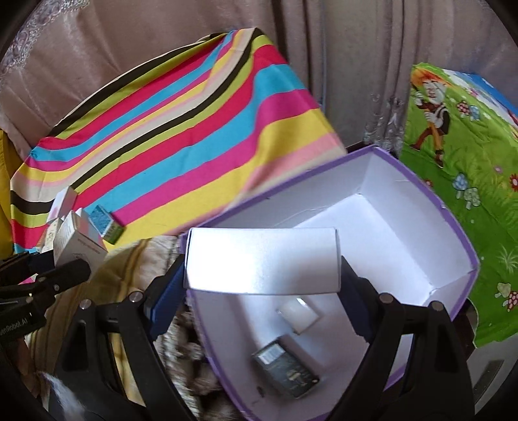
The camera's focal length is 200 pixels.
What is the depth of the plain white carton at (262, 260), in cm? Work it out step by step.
True size: about 3.4 cm
Edges: (262, 228), (263, 295)
Apparent size = sqrt((263 - 262)^2 + (295 - 228)^2) = 67 px
Depth = focal length * true size / apparent size = 200 * 3.4 / 67 = 10.1 cm
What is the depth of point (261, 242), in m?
0.100
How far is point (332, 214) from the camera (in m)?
0.323
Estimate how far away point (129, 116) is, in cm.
49.5
